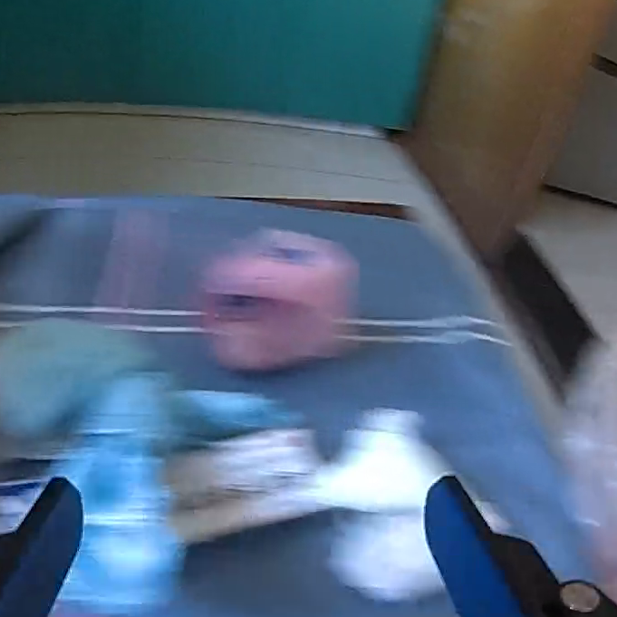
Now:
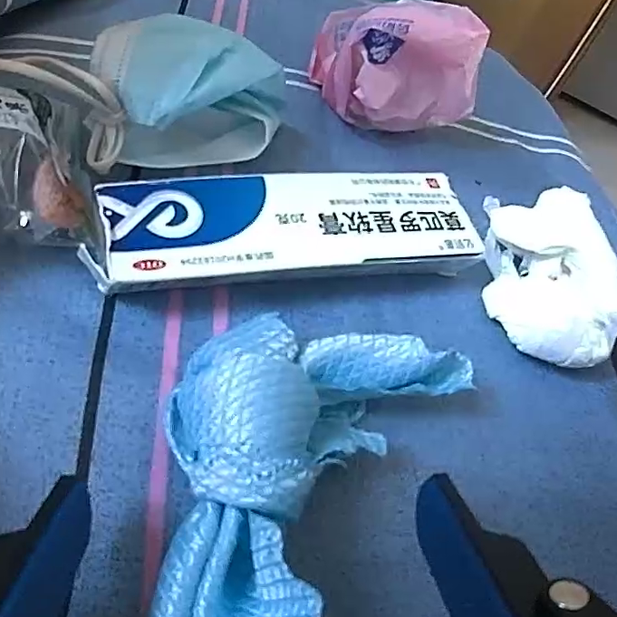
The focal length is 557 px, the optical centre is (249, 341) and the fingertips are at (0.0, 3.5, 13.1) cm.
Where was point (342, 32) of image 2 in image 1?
[215, 289]
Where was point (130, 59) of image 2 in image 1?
[14, 377]
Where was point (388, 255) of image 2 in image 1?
[229, 526]
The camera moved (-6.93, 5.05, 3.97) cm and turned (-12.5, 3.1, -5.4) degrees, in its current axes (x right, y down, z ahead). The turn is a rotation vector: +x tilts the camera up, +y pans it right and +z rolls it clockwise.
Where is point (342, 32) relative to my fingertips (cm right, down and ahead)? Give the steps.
Match in image 1: (215, 289)
Lens distortion: too large to triangulate
Estimated depth ≈ 22.0 cm
Right of the camera ≈ 4.2 cm
Down from the camera ≈ -13.9 cm
From the fingertips = (right, down, depth) - fingertips = (4.2, -13.9, 22.0) - (0.0, 3.5, 13.1) = (4.2, -17.4, 8.9) cm
Is that point where the fingertips would close? no
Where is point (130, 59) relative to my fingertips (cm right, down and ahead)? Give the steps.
Match in image 1: (14, 377)
Lens distortion: too large to triangulate
Estimated depth ≈ 16.5 cm
Right of the camera ≈ -3.9 cm
Down from the camera ≈ -9.4 cm
From the fingertips = (right, down, depth) - fingertips = (-3.9, -9.4, 16.5) - (0.0, 3.5, 13.1) = (-3.9, -12.9, 3.4) cm
Is that point where the fingertips would close? no
